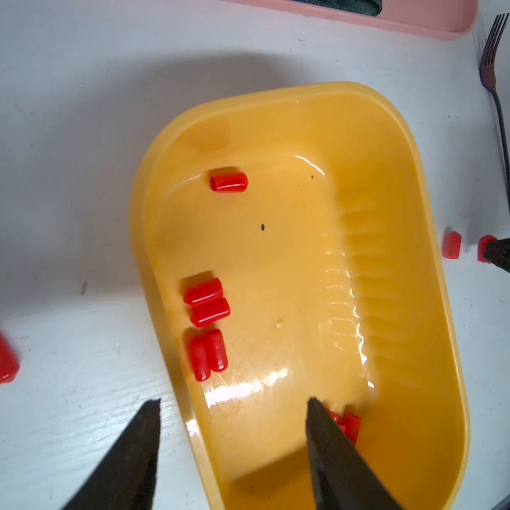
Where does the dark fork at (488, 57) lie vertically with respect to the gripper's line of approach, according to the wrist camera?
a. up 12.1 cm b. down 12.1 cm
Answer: a. up 12.1 cm
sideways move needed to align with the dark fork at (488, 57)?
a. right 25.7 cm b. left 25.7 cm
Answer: a. right 25.7 cm
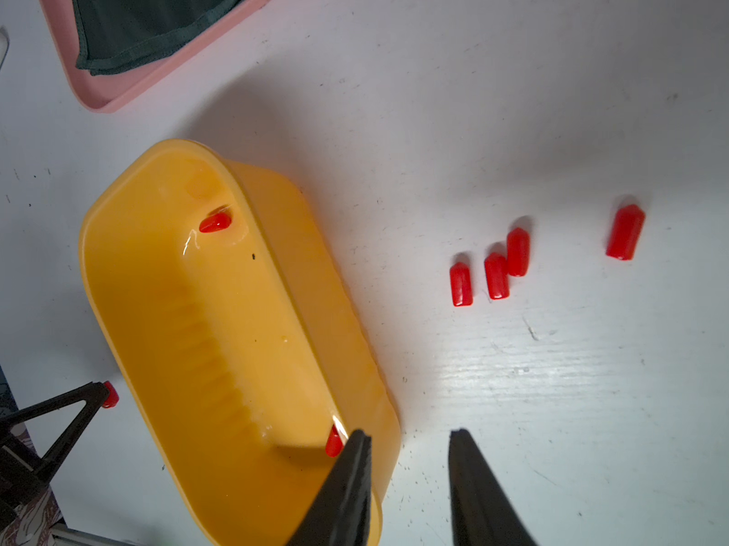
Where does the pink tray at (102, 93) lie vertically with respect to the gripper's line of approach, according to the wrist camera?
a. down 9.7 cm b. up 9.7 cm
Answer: b. up 9.7 cm
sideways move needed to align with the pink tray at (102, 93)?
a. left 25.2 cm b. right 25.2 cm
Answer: a. left 25.2 cm
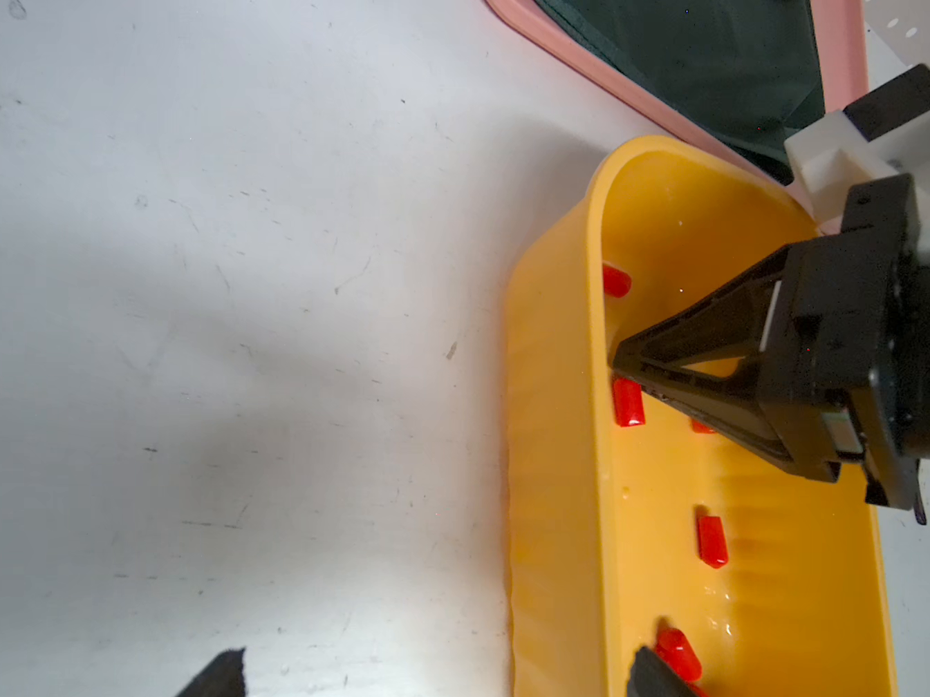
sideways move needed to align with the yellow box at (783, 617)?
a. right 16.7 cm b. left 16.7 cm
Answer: a. right 16.7 cm
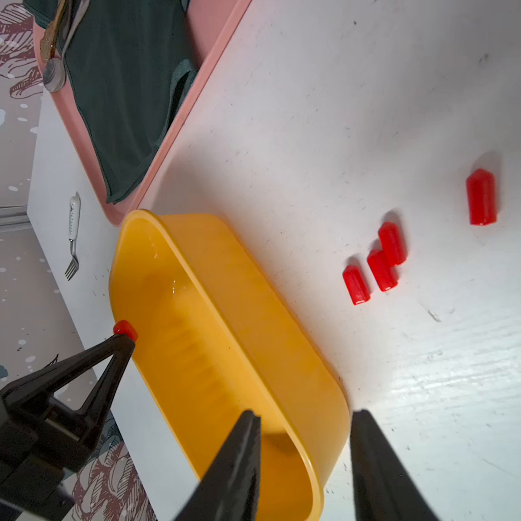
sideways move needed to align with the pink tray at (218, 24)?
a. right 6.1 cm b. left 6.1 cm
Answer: b. left 6.1 cm
